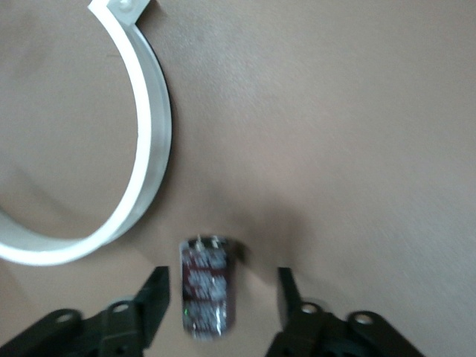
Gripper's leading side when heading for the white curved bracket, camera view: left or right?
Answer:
left
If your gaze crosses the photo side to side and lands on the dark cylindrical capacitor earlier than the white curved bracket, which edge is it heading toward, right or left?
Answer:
left
